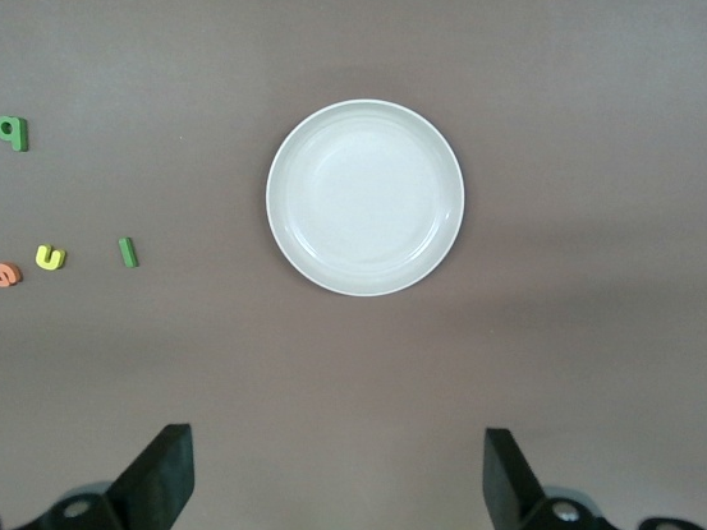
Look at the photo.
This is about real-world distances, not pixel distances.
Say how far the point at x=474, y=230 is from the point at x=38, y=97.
They're about 46.0 centimetres apart.

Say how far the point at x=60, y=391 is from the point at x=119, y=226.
They're about 21.1 centimetres apart.

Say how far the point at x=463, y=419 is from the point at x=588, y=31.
They're about 44.1 centimetres apart.

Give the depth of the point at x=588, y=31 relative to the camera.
The point at x=588, y=31 sits about 47.5 centimetres away.

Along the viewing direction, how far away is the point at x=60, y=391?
Roughly 57.8 centimetres from the viewpoint.

